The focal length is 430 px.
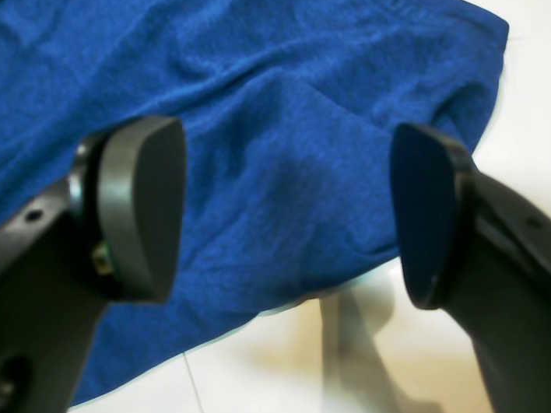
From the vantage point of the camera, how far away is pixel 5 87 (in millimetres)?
289

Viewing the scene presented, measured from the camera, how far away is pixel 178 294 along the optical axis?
0.214 meters

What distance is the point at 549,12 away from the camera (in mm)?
165

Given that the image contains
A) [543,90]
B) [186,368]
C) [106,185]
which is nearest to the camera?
[106,185]

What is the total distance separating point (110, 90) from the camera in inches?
9.65

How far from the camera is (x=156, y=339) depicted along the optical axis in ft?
0.715

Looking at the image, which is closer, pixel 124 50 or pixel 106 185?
pixel 106 185

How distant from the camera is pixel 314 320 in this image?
19.3 cm

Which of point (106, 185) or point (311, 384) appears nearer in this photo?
point (106, 185)

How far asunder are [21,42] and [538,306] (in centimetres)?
33.3

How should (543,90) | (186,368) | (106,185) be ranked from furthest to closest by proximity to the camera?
(186,368), (543,90), (106,185)

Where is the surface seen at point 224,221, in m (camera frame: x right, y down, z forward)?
(-0.025, 0.007, 0.209)

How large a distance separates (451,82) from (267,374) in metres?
0.152

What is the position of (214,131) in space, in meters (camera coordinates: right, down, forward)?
(-0.031, -0.038, 0.213)

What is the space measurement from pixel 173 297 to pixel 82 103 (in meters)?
0.128

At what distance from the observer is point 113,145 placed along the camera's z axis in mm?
80

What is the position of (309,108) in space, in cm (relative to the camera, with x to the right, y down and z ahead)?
(1.6, -4.6, 19.6)

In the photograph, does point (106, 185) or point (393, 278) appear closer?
point (106, 185)

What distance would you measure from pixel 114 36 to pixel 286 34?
113 mm

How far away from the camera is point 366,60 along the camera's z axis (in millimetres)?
189

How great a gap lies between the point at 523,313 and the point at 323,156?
0.132 meters

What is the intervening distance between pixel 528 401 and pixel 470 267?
0.023 metres

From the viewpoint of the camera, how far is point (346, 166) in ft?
0.615
